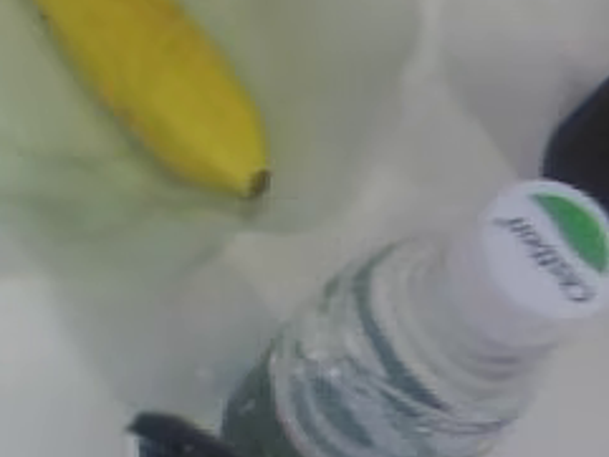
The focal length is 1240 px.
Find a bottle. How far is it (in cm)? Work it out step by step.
Position in the image: (410, 364)
Endpoints: (372, 255), (484, 450)
Apparent size = √((484 − 372)² + (450 − 255)²) = 225 px
True size ≈ 5.2 cm
Depth = focal length × true size ÷ apparent size = 1240 × 5.2 ÷ 225 = 28.7 cm
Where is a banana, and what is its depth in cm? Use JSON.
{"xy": [140, 54], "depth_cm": 40.2}
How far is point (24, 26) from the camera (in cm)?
43.8
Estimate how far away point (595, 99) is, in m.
0.438
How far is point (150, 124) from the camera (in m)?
0.400
